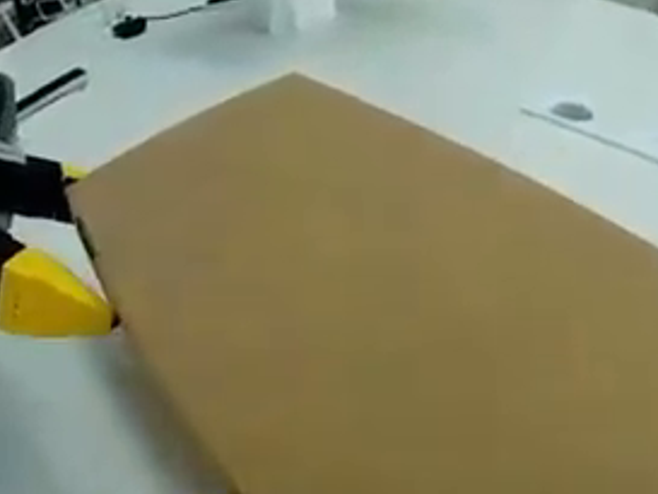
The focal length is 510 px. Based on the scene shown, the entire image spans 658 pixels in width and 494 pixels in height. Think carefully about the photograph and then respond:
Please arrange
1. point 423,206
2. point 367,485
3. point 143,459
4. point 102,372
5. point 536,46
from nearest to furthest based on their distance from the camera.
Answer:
point 367,485 < point 423,206 < point 143,459 < point 102,372 < point 536,46

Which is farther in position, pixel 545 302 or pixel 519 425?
pixel 545 302

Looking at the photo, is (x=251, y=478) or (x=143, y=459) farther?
(x=143, y=459)

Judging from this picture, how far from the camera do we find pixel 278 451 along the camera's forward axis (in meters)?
0.12

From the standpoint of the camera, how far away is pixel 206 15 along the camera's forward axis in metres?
0.88

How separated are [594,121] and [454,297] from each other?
1.190ft

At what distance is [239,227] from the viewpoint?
185 millimetres

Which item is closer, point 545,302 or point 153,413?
point 545,302

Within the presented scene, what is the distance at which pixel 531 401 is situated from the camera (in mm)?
113

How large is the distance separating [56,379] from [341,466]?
0.23 meters

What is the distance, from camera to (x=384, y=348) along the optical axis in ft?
0.44

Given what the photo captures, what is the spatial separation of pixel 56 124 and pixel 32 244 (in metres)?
0.28

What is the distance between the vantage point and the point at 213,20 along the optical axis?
0.83 meters

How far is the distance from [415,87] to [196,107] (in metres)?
0.23

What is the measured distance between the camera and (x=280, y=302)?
0.15m

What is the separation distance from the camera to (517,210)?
167mm

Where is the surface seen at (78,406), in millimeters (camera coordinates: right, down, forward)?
(-146, 83, 252)

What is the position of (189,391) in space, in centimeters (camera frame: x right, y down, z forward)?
(-4.0, 3.8, 13.4)

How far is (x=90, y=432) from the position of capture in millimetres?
237

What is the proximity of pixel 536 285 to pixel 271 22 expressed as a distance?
0.67m

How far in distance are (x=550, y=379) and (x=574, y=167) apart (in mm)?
292

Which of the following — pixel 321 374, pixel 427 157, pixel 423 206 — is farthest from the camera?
pixel 427 157

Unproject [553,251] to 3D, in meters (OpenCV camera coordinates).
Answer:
(0.070, 0.001, 0.149)
